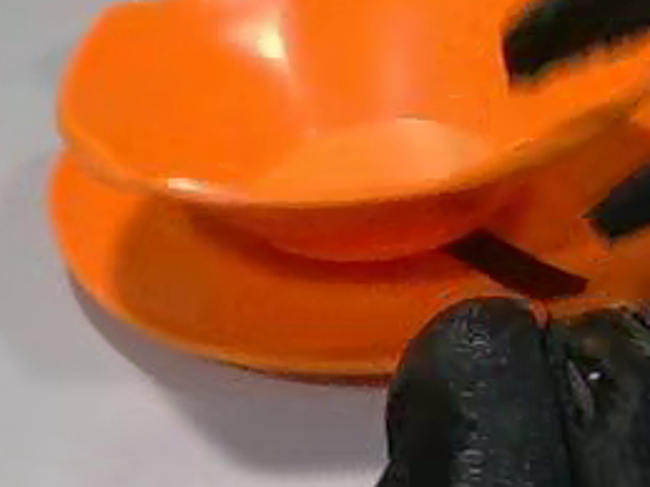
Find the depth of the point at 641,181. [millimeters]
254 mm
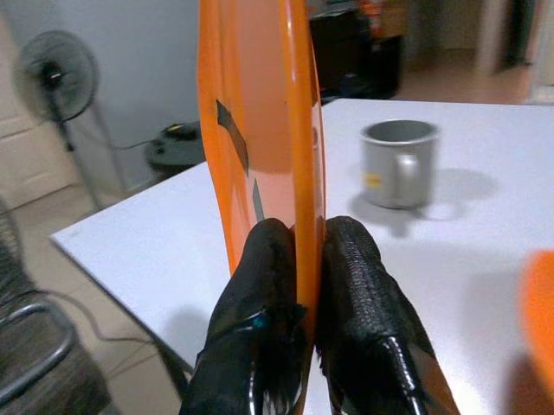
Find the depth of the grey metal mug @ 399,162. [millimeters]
350 mm
